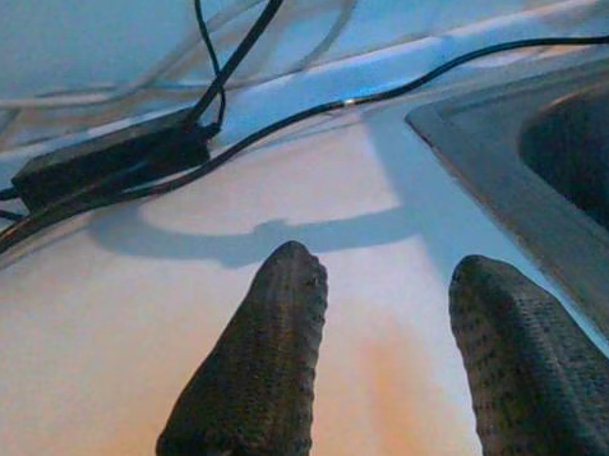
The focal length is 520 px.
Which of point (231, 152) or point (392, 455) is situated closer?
point (392, 455)

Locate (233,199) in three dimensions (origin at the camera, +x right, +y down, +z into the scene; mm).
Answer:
(-43, -16, 319)

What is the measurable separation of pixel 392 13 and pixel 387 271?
268 millimetres

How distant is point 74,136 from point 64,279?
0.562 ft

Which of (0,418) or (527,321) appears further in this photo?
(0,418)

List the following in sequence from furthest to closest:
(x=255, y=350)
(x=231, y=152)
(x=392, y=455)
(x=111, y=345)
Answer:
(x=231, y=152) > (x=111, y=345) > (x=392, y=455) > (x=255, y=350)

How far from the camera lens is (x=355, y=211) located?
266 millimetres

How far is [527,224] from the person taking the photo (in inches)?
8.32

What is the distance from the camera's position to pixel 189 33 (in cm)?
39.7

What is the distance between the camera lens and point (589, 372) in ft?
0.200

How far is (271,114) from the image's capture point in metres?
0.414

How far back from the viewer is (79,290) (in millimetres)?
272

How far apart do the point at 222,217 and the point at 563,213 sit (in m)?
0.181

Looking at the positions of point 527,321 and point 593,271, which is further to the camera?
point 593,271

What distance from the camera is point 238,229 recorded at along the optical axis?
0.931ft

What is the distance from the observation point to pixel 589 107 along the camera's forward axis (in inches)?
12.93

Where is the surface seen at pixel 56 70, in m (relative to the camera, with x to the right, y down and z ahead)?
(-0.187, -0.119, 0.406)

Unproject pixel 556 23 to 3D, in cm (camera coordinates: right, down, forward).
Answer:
(20.0, -16.3, 39.9)

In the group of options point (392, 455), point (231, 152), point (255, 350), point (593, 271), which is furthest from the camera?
point (231, 152)

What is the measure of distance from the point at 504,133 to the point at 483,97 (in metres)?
0.063

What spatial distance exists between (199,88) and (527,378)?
387 millimetres

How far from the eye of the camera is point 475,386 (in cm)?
8.6

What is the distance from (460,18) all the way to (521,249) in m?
0.272
